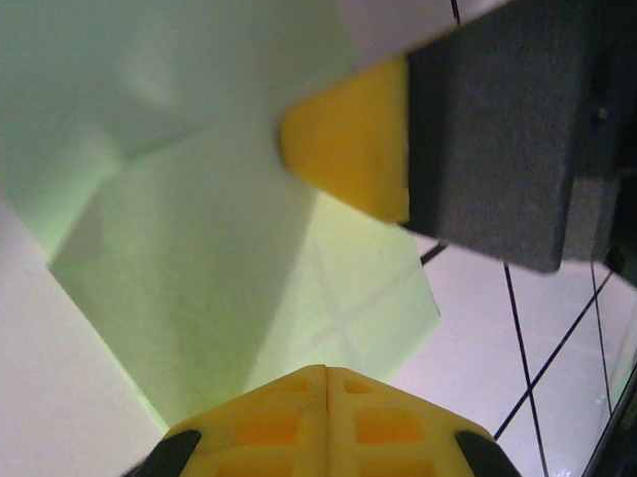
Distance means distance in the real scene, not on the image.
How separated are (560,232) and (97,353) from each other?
0.324ft

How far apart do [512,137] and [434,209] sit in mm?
20

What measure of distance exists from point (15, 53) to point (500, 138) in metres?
0.09

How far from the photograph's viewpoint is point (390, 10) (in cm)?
13.5

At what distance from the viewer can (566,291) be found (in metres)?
0.23

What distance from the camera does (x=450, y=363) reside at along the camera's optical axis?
6.39 inches

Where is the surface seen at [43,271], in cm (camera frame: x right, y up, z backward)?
(-5.3, -0.6, -7.7)

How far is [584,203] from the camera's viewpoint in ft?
0.29

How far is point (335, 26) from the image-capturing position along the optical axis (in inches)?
4.74

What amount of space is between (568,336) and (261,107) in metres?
0.23

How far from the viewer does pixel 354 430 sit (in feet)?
0.22

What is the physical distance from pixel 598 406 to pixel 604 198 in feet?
0.85

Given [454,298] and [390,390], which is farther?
[454,298]

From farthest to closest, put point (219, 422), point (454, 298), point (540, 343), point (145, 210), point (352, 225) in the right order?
point (540, 343), point (454, 298), point (352, 225), point (145, 210), point (219, 422)

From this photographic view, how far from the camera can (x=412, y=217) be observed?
3.41 inches

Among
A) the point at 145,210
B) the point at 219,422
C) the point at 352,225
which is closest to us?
the point at 219,422

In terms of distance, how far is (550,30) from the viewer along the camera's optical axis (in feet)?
0.23

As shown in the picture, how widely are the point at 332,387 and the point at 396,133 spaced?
5.1 cm

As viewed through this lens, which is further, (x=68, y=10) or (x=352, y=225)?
(x=352, y=225)

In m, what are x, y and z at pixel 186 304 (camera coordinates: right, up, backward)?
(-0.031, -0.016, -0.095)

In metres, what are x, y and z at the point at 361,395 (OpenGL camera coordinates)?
(0.008, -0.029, -0.076)

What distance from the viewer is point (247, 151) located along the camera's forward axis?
0.10 metres

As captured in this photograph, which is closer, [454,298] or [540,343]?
[454,298]
